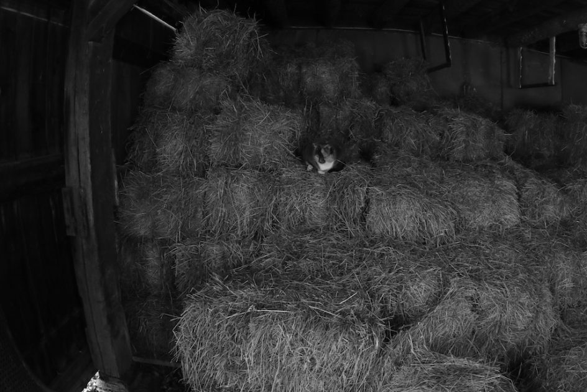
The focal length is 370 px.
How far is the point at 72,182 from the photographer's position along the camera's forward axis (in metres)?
2.74

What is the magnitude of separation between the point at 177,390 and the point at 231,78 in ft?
9.68

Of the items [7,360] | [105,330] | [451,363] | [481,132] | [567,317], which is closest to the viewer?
[7,360]

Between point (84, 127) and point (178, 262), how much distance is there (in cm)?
133

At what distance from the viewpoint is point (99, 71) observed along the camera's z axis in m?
2.77

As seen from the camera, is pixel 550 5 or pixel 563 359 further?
pixel 550 5

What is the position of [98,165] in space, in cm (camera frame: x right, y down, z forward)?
(-149, -23, 282)

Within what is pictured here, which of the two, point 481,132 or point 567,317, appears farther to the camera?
point 481,132

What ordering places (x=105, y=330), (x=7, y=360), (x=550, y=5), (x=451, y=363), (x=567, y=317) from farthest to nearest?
(x=550, y=5), (x=567, y=317), (x=105, y=330), (x=451, y=363), (x=7, y=360)

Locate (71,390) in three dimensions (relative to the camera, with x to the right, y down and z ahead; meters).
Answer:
(-1.70, 1.49, 2.82)

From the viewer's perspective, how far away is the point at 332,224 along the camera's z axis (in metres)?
3.26

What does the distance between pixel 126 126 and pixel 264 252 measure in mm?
1917

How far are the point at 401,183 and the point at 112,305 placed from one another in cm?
265

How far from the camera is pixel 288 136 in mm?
3410

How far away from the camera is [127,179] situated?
3412 millimetres

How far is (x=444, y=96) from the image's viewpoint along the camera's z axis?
6734mm

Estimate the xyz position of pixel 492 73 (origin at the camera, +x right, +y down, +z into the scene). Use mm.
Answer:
(3963, -2430, 7336)

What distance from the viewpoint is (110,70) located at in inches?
114

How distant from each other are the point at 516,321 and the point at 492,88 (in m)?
5.86

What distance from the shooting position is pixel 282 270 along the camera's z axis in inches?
115

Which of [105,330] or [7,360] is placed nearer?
[7,360]

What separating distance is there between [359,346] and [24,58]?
9.26ft

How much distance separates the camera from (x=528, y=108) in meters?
7.16
